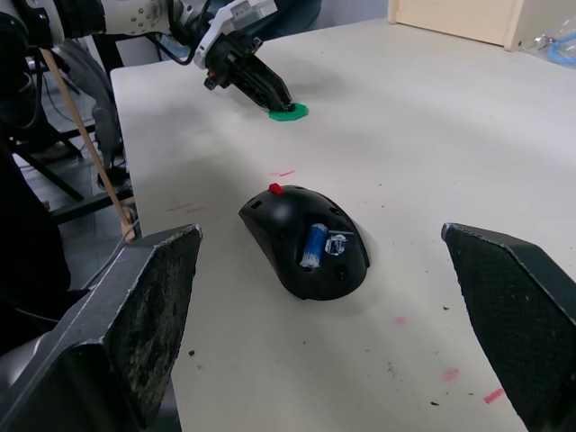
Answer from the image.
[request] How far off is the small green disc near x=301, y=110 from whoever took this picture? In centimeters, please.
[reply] 42.1 centimeters.
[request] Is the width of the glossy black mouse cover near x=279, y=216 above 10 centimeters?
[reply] No.
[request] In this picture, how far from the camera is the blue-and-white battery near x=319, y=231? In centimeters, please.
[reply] 21.8 centimeters.
